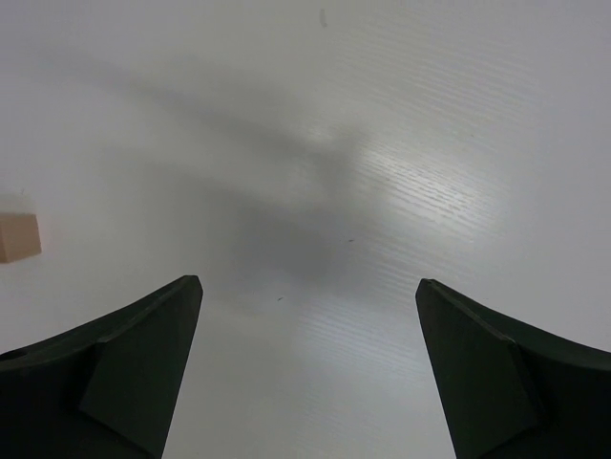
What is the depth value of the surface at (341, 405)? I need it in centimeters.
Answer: 29.0 cm
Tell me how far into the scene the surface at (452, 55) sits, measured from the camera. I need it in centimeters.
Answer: 23.7 cm
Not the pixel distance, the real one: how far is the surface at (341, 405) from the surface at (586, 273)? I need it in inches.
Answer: 7.9 in
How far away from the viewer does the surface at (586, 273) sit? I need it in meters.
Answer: 0.258 m
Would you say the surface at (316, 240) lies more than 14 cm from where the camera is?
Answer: yes
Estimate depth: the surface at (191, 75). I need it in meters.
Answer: 0.249 m
